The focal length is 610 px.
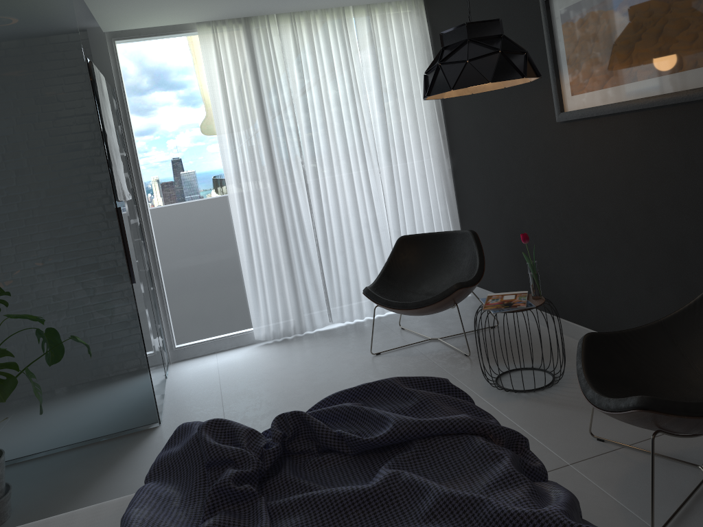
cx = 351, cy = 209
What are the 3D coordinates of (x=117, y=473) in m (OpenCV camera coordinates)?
(-1.14, 1.29, 2.97)

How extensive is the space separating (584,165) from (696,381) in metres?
1.40

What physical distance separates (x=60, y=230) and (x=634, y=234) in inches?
119

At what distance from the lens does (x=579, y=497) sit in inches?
86.1

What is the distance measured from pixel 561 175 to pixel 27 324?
10.2 feet

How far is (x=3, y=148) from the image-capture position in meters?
3.21

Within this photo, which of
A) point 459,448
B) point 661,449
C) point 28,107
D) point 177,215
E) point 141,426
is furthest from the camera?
point 177,215

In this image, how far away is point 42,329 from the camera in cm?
330

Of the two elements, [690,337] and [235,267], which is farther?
[235,267]

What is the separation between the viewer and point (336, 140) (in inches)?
189

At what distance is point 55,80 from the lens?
10.7 feet

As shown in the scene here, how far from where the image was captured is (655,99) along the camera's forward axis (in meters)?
2.72

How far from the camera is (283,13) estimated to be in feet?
15.3

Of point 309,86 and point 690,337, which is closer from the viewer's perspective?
point 690,337

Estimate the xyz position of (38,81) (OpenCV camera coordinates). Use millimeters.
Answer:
(-1668, -684, 3235)

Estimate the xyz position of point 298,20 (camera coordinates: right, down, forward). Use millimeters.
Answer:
(-412, -1460, 4695)

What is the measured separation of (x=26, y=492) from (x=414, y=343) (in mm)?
2374

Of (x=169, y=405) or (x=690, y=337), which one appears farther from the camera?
(x=169, y=405)

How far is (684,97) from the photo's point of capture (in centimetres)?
255

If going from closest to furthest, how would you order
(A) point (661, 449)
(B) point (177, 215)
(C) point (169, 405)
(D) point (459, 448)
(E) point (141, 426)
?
1. (D) point (459, 448)
2. (A) point (661, 449)
3. (E) point (141, 426)
4. (C) point (169, 405)
5. (B) point (177, 215)

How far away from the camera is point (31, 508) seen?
2.77 metres

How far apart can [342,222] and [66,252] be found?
7.06ft

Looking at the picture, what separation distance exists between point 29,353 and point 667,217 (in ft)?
10.9
